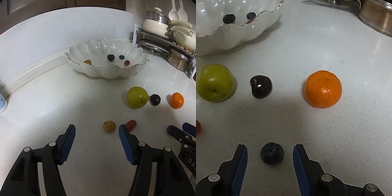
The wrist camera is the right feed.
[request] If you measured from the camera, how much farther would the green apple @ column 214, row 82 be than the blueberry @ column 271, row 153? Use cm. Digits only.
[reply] 2.1
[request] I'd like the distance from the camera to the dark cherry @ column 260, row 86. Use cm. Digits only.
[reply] 17.9
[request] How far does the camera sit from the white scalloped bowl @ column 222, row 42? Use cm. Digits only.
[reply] 20.3
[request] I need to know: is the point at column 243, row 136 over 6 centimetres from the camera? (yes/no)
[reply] yes
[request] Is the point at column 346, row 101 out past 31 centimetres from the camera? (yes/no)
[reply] no
